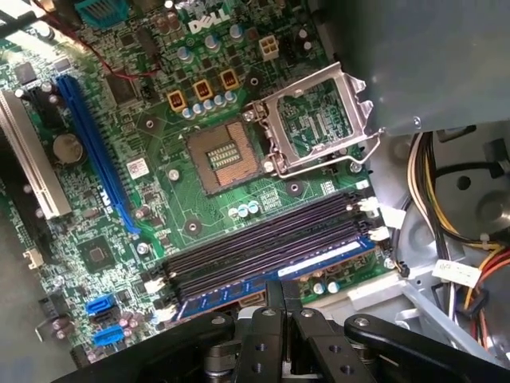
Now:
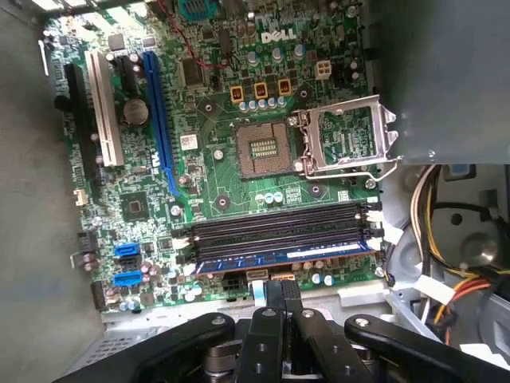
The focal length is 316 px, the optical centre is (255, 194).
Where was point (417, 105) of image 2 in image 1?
[386, 64]
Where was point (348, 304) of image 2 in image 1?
[362, 305]
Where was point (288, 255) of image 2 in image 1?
[279, 274]
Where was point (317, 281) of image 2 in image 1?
[320, 291]
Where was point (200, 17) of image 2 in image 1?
[113, 22]
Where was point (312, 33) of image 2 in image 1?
[247, 7]
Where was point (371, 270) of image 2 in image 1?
[379, 264]
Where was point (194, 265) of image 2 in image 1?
[175, 307]
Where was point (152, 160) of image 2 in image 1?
[102, 199]
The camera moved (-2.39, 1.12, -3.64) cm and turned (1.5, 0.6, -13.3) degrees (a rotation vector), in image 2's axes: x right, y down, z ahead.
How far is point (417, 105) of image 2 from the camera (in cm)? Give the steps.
Same point in image 1: (386, 64)
Lens distortion: small
Corrected for the turn = (386, 64) rotated by (-1.5, -0.6, 13.3) degrees = (406, 107)
Parallax in x = 406 − 417 = -11 px
Pixels from centre = 406 − 255 = 151 px
Depth = (focal length × move right − pixels from centre × move ahead) / parallax = (316 × (-2.39) − 151 × (-3.64)) / (-11) = (-755.24 − (-549.64)) / (-11) = -205.6 / (-11) = 18.7 cm
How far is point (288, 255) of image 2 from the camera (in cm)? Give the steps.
Same point in image 1: (279, 274)
Lens distortion: small
Corrected for the turn = (279, 274) rotated by (-1.5, -0.6, 13.3) degrees = (256, 286)
Parallax in x = 256 − 288 = -32 px
Pixels from centre = 256 − 255 = 1 px
Depth = (focal length × move right − pixels from centre × move ahead) / parallax = (316 × (-2.39) − 1 × (-3.64)) / (-32) = (-755.24 − (-3.64)) / (-32) = -751.6 / (-32) = 23.5 cm
